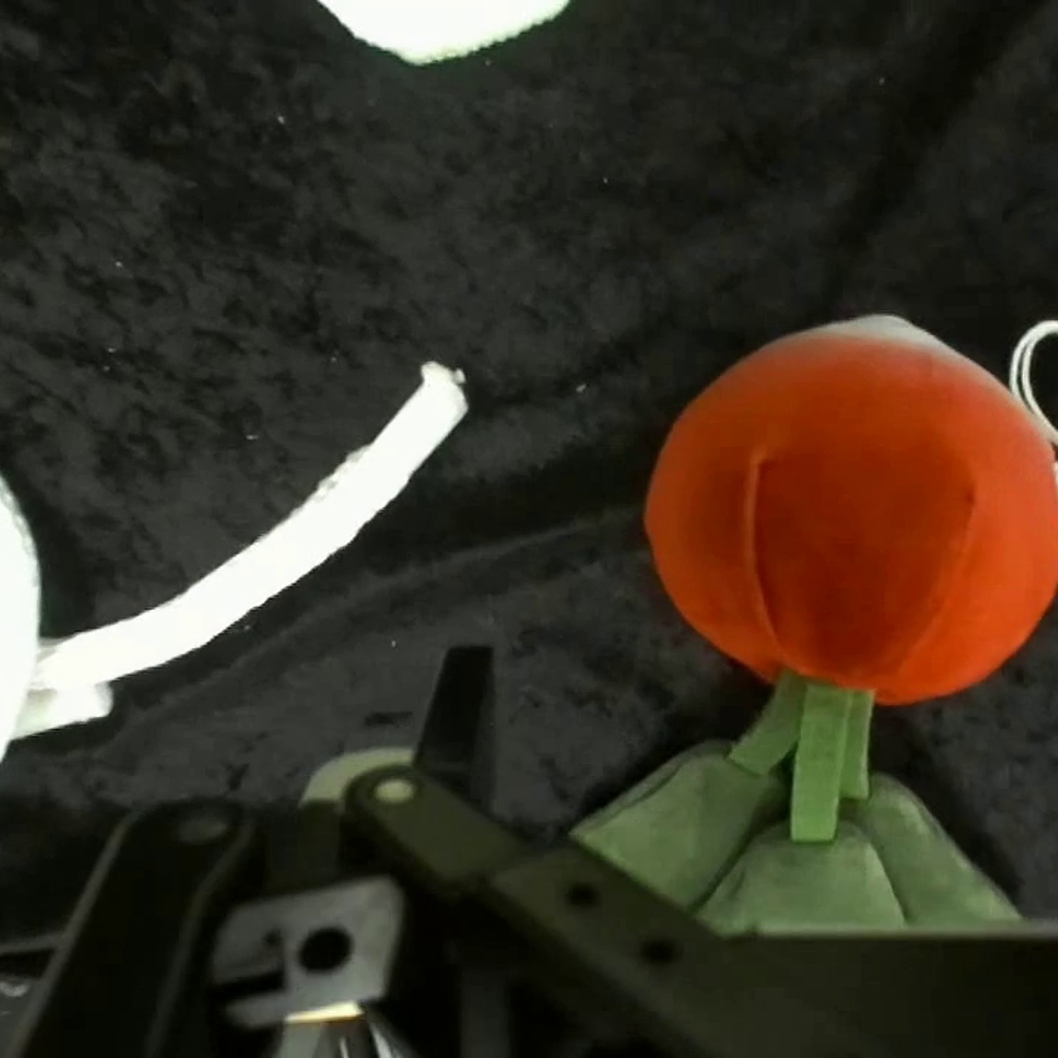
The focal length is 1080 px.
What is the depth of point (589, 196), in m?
0.239
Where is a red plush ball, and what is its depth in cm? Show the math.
Pixel: (855, 523)
Opposite edges: (690, 407), (1035, 625)
Size in the image = √((1035 - 690)² + (625 - 407)²) = 408 px
Real size ≈ 7.7 cm
Distance = focal length · real size / size in the image = 1080 · 7.7 / 408 = 20.4 cm
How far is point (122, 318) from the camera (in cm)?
25.6
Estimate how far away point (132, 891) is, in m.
0.098
